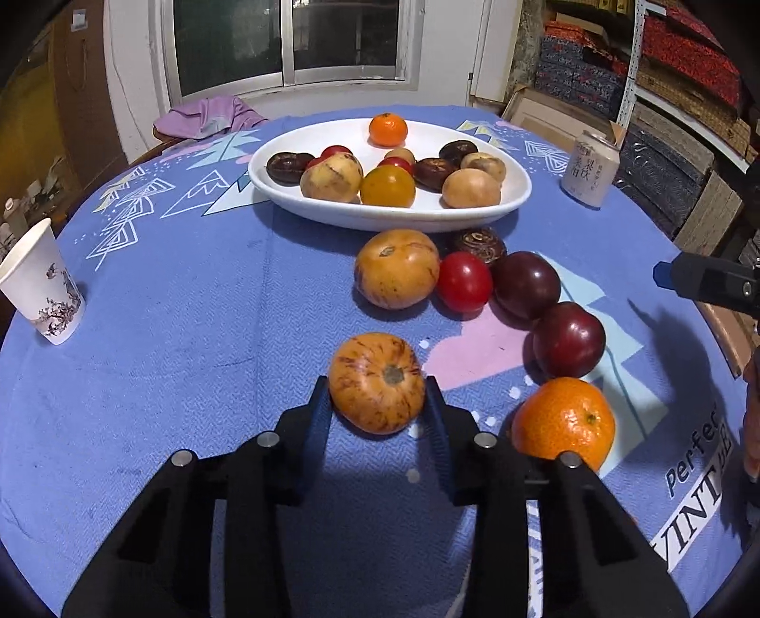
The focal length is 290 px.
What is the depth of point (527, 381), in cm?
13.4
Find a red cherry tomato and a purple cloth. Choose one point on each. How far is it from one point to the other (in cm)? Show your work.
Red cherry tomato: pixel (465, 284), depth ≈ 14.4 cm
Purple cloth: pixel (202, 119), depth ≈ 69.3 cm
Offset in the image plane ≈ 89.9 cm
Depth offset = 69.3 - 14.4 = 54.9 cm
Straight-line distance = √(offset in the image plane² + depth offset²) = √(89.9² + 54.9²) = 105.3 cm
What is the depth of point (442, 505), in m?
0.098
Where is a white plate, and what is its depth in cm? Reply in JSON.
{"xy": [426, 215], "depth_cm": 15.7}
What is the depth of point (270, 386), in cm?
12.9
